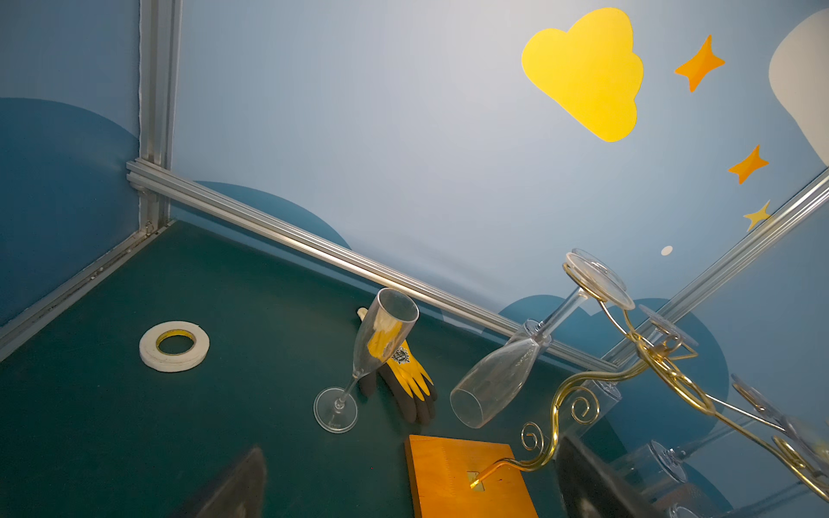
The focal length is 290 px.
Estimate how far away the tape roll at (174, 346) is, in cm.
40.0
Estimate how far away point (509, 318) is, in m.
0.781
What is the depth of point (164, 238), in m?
0.502
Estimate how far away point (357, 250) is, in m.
0.632
